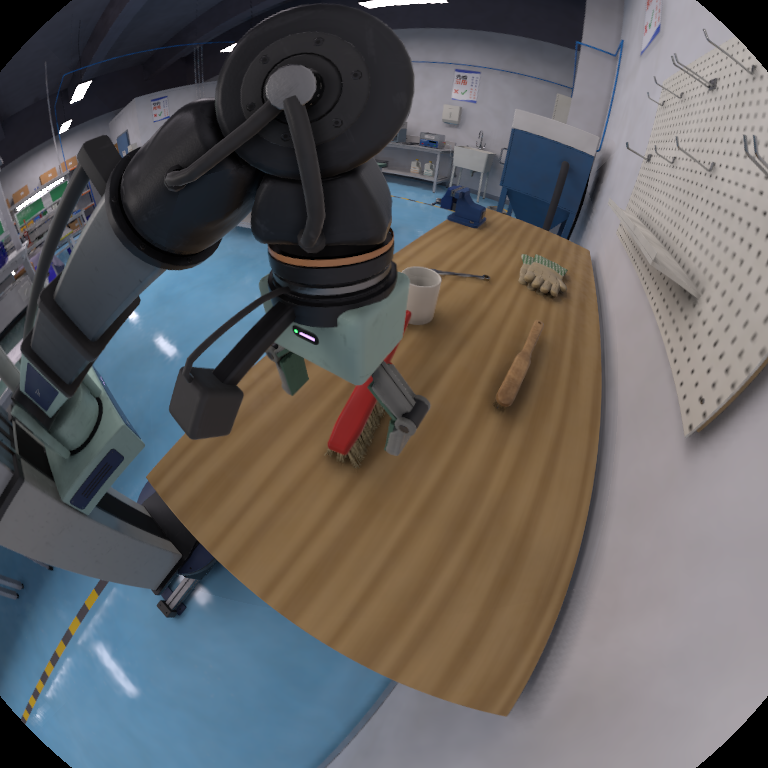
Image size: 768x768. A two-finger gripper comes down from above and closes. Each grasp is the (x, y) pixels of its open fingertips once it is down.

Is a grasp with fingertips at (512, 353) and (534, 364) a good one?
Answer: Yes

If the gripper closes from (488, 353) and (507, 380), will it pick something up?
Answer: No

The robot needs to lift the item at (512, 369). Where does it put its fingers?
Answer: [[509, 359], [531, 371]]

